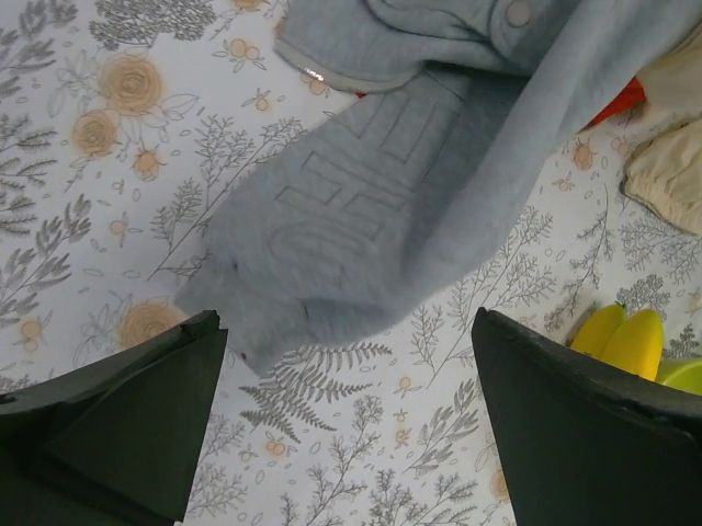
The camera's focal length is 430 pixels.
How far is the fingertip position from the cloth @ (342,251)?
Answer:
Something like 6.5 inches.
From the jaws, how far left or right is the cream-yellow garment @ (664,169)?
Answer:
9.8 inches to the right, approximately.
Guess how far the cream-yellow garment @ (664,169) is from the lens.
Answer:
Close to 13.4 inches.
